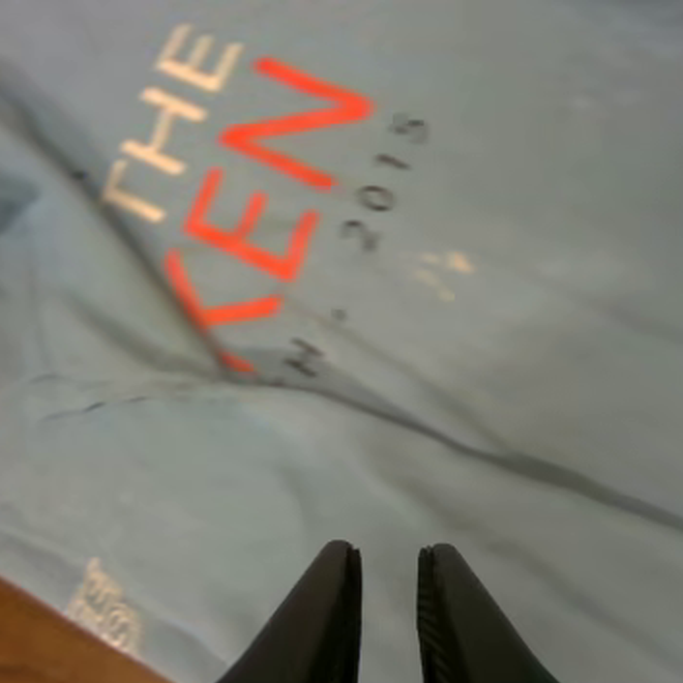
Prompt: What is the distance that the fingertips are from the fabric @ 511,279 (centimetres)? Leave out the unit.
Response: 16.6

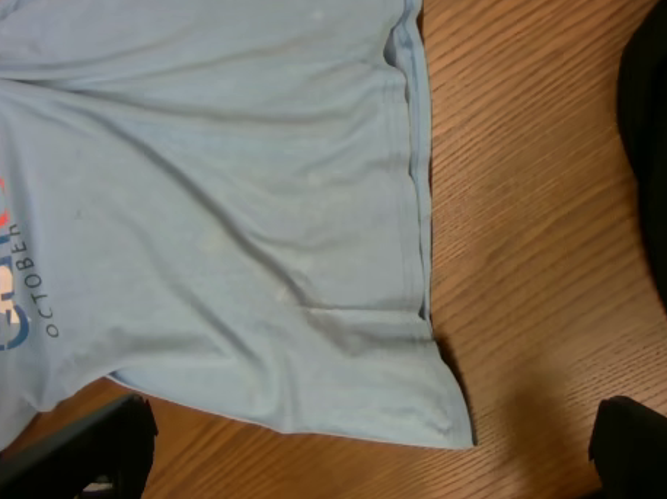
Prompt: What is the distance that the fingertips are from the fabric @ 171,133 (centimetres)? Leave out the unit.
Response: 37.7

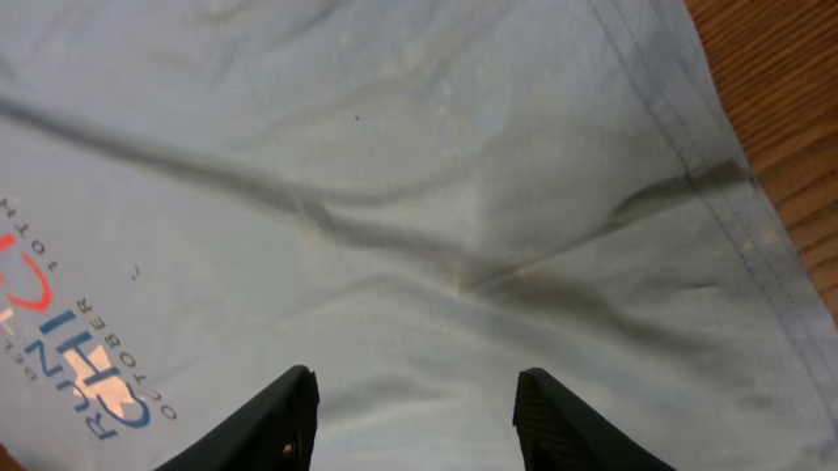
Prompt: What is the distance that the fingertips are from the fabric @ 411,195 (centimetres)? Leave out the unit.
Response: 12.1

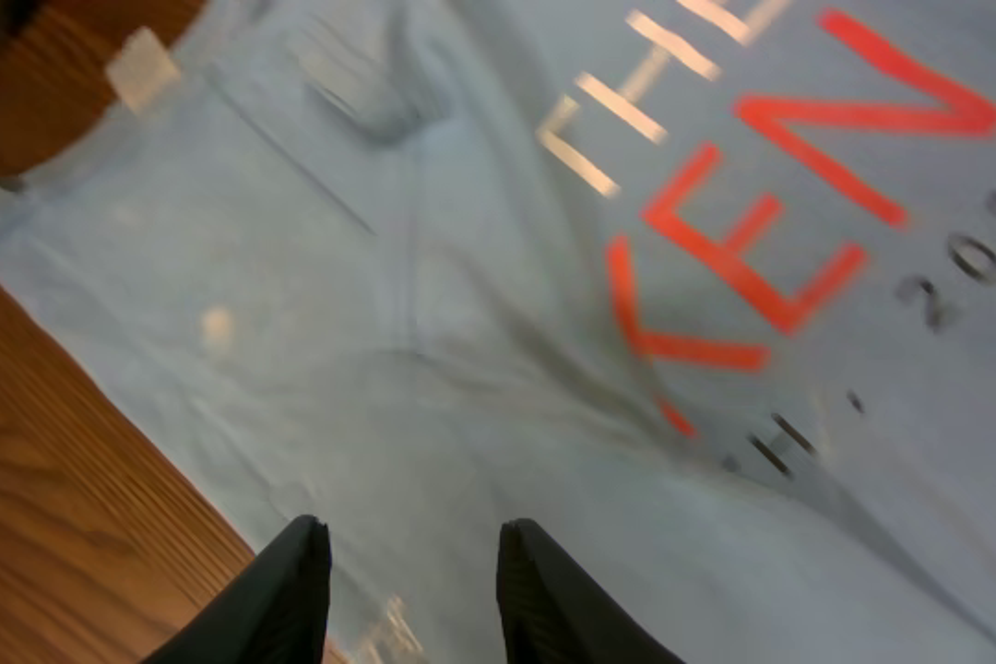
Prompt: What is the distance that the fingertips are from the fabric @ 426,275 (centimetres)? Leave out the unit.
Response: 12.2

